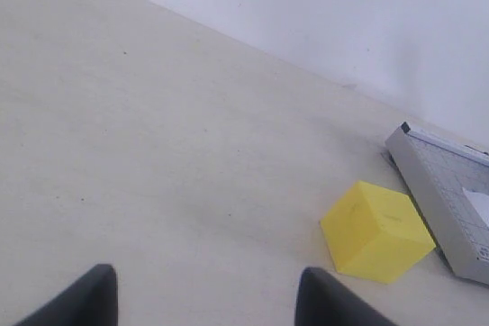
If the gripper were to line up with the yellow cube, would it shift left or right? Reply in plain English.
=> My answer: right.
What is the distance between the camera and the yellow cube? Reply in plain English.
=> It's roughly 353 mm from the lens.
